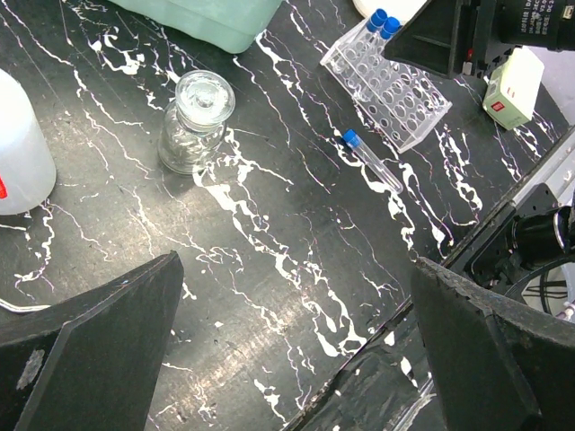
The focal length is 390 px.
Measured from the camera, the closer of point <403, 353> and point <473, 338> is point <473, 338>.
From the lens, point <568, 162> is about fifty-five centimetres away.
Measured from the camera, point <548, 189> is fifty-one centimetres away.
